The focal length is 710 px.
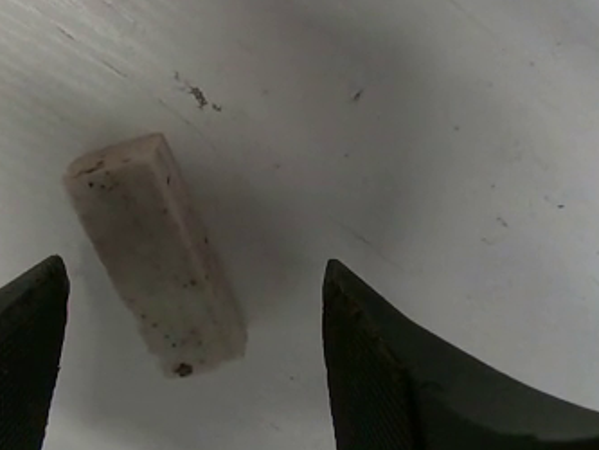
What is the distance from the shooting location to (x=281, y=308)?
0.163 metres

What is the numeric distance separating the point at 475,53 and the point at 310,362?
0.081 m

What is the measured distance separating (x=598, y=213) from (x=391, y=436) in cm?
8.2

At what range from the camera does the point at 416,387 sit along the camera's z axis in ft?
0.277

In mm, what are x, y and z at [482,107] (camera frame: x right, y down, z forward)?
(34, -22, 137)

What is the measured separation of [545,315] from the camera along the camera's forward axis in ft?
0.532

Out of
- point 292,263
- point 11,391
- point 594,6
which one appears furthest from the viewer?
point 292,263

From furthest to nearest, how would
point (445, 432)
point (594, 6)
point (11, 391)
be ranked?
point (594, 6), point (11, 391), point (445, 432)

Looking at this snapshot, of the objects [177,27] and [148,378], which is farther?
[148,378]

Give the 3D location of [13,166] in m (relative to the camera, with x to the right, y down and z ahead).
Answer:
(-0.061, -0.013, 0.145)

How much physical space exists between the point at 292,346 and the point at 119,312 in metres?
0.042

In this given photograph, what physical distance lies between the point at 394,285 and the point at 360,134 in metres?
0.037

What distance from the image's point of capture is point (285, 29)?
13.0cm

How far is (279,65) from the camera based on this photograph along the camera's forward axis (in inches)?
5.25

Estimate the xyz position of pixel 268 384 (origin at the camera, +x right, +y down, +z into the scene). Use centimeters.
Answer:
(-0.8, 3.9, 17.5)

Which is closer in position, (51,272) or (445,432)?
(445,432)

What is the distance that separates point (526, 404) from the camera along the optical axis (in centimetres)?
8.0

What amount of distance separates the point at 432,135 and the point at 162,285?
6.2 cm

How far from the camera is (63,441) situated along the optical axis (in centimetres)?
18.9

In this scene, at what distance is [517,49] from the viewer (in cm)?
13.1

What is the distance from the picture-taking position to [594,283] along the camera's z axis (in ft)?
0.517

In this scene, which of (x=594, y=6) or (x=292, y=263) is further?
(x=292, y=263)

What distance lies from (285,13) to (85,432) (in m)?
0.124
